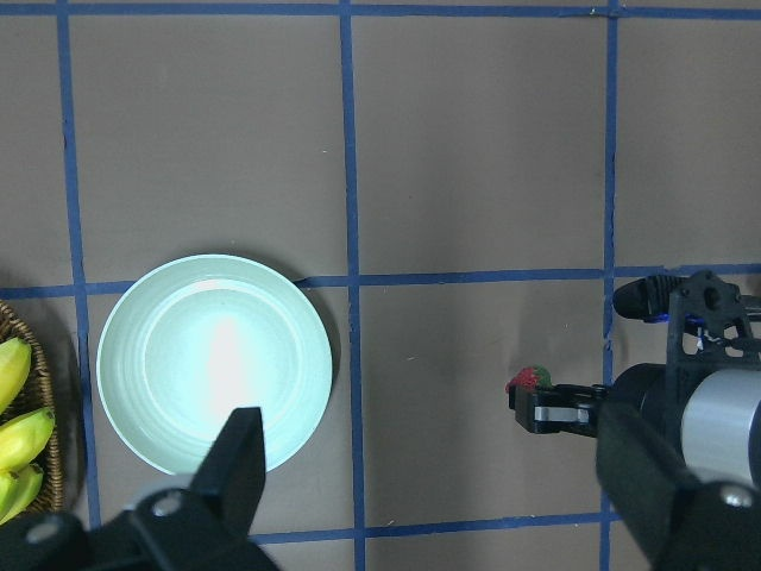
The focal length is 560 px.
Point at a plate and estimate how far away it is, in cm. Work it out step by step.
Location: (212, 333)
Opposite edges: (96, 368), (330, 358)
Span in the image = sqrt((330 - 96)^2 + (368 - 358)^2) = 234 px
True span: about 19.7 cm
Distance from the camera = focal length * true span / span in the image = 560 * 19.7 / 234 = 47.1 cm
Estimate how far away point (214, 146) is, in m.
0.484
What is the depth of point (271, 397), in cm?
50.0
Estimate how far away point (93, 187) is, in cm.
47.8
